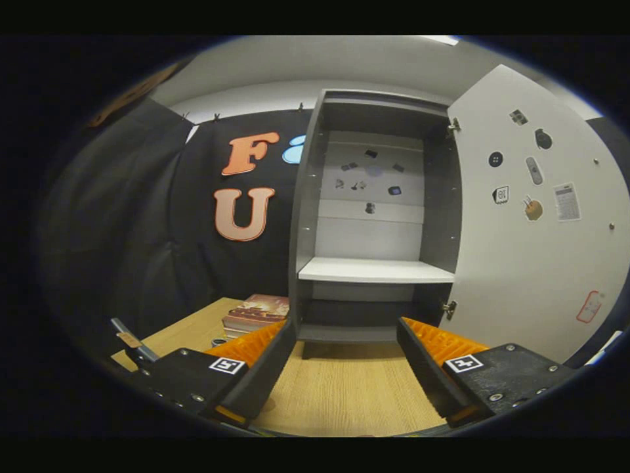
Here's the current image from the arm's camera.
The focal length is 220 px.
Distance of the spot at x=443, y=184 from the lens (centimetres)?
53.7
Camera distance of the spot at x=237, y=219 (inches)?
39.4
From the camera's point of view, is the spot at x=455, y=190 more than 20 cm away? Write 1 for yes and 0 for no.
1
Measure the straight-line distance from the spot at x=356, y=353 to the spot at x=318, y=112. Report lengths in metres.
0.808
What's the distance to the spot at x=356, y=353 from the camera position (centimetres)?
55.7
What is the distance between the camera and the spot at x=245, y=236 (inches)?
39.1
